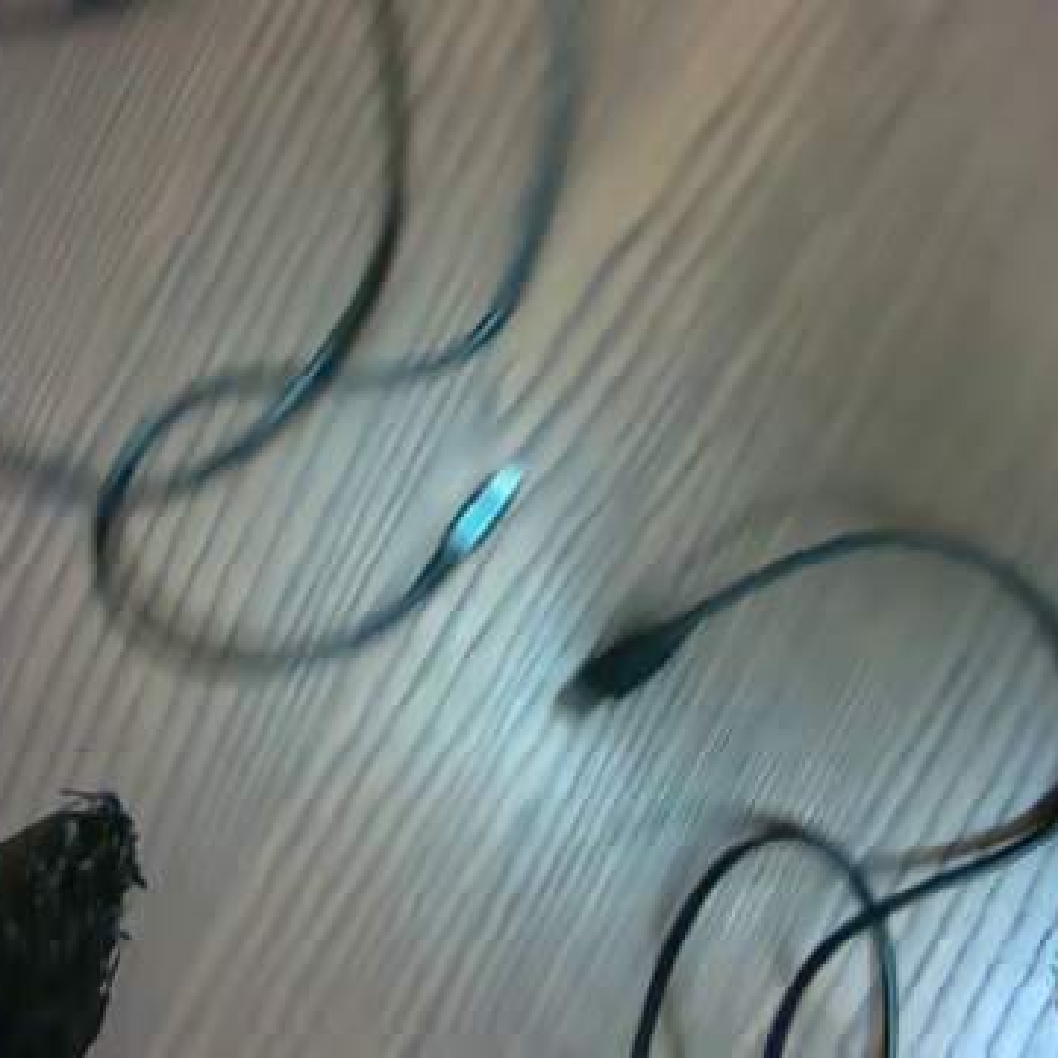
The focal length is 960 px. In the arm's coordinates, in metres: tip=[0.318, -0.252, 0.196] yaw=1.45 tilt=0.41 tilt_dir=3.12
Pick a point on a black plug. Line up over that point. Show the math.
Black plug: at (615, 677)
Where the gripper would land: (636, 622)
Gap right in the picture ≈ -0.006 m
Gap up in the picture ≈ -0.017 m
Picture right, in the arm's axes = (cos(yaw), sin(yaw)) = (cos(1.45), sin(1.45)) = (0.121, 0.993)
Picture up, in the arm's axes = (-sin(yaw), cos(yaw)) = (-0.993, 0.121)
Move = gap right × picture right + gap up × picture up = -0.006 × (0.121, 0.993) + (-0.017) × (-0.993, 0.121) = (0.016, -0.008) m
New position = tip + move = (0.318, -0.252) + (0.016, -0.008) = (0.334, -0.260) m
Distance to move = √(0.016² + (-0.008)²) = 0.018 m
Lined up to begin with (within 0.02 m)? 0.018 < 0.02, so yes
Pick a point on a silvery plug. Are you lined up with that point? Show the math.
Silvery plug: at (483, 509)
Where the gripper would land: (636, 622)
Gap right in the picture ≈ -0.048 m
Gap up in the picture ≈ 0.035 m
Picture right, in the arm's axes = (cos(yaw), sin(yaw)) = (cos(1.45), sin(1.45)) = (0.121, 0.993)
Picture up, in the arm's axes = (-sin(yaw), cos(yaw)) = (-0.993, 0.121)
Move = gap right × picture right + gap up × picture up = -0.048 × (0.121, 0.993) + 0.035 × (-0.993, 0.121) = (-0.041, -0.043) m
New position = tip + move = (0.318, -0.252) + (-0.041, -0.043) = (0.277, -0.295) m
Distance to move = √((-0.041)² + (-0.043)²) = 0.059 m
Lined up (within 0.02 m)? 0.059 ≥ 0.02, so no
